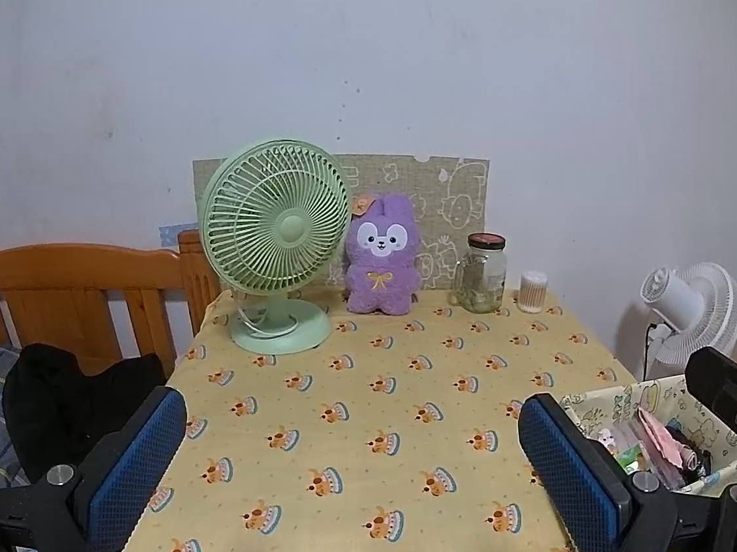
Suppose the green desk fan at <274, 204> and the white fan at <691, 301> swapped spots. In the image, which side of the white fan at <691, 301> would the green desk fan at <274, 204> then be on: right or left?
right
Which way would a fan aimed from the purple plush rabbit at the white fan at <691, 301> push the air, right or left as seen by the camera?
right
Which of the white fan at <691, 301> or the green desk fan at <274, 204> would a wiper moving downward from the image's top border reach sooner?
the green desk fan
